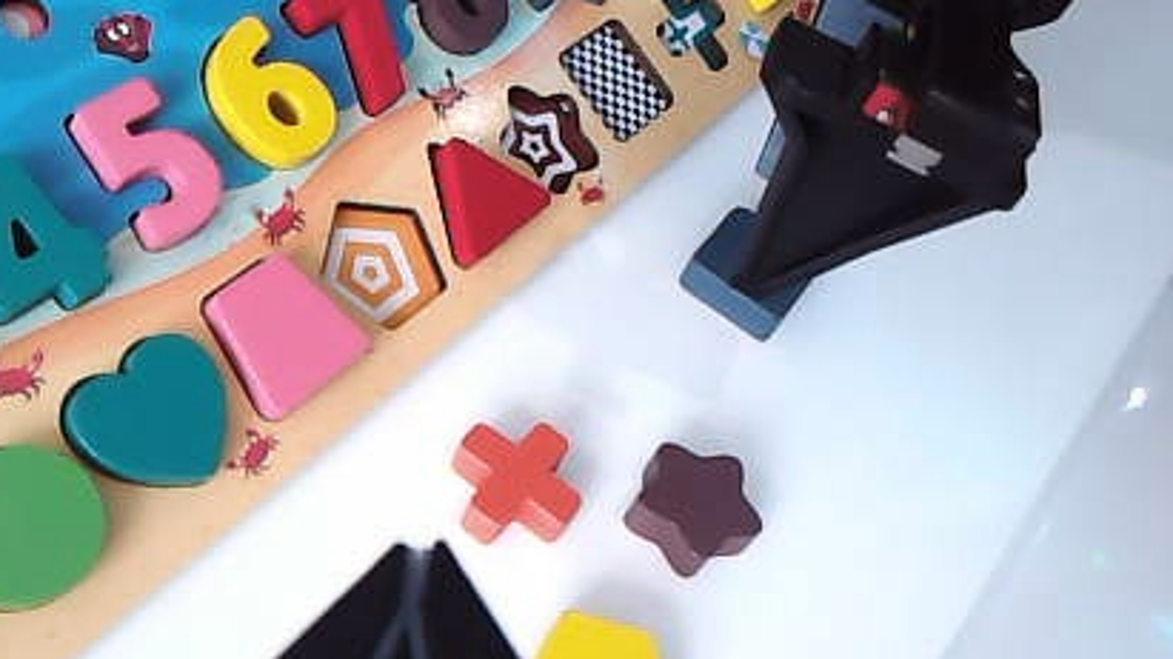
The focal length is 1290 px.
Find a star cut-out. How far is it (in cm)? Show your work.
Pixel: (689, 509)
Edges: (651, 463), (743, 549)
Apparent size = sqrt((743 - 651)^2 + (549 - 463)^2) = 126 px
Real size ≈ 3.7 cm
Depth = focal length * real size / apparent size = 1290 * 3.7 / 126 = 37.9 cm
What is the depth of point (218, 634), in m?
0.329
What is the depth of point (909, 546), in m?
0.407
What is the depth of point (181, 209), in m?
0.352
